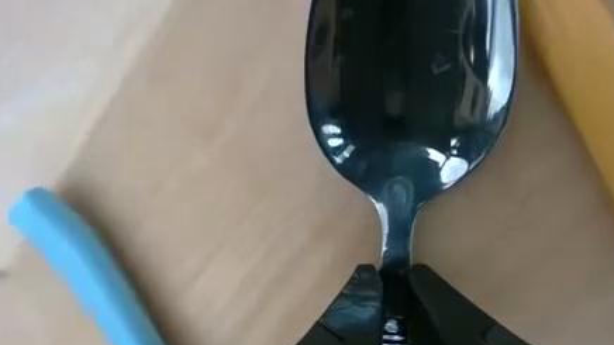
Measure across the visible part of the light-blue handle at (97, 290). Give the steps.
Real size ≈ 1.4 cm
Edges: (82, 303), (122, 271)
Size in the image = √((122 − 82)² + (303 − 271)²) = 51 px
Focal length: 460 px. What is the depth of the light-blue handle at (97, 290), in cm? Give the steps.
Distance from the camera = focal length × real size / size in the image = 460 × 1.4 / 51 = 12.6 cm
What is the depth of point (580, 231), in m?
0.101
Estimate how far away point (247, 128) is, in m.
0.112
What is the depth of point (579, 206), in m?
0.100
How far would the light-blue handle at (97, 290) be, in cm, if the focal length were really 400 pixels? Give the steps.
Distance from the camera = focal length × real size / size in the image = 400 × 1.4 / 51 = 11.0 cm
